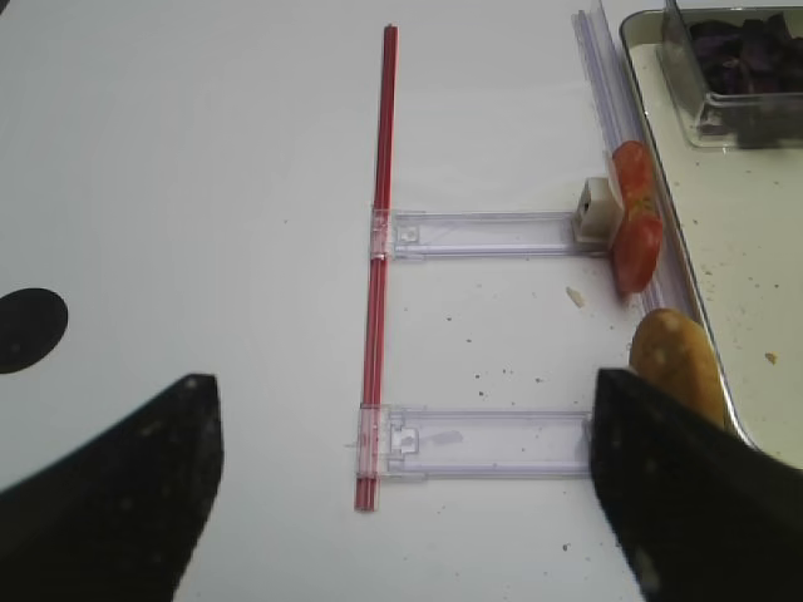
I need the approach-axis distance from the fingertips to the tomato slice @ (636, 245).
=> 22.2 cm
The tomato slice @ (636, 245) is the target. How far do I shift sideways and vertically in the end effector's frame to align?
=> right by 13.1 cm and down by 4.1 cm
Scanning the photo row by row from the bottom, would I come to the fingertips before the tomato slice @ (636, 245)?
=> yes
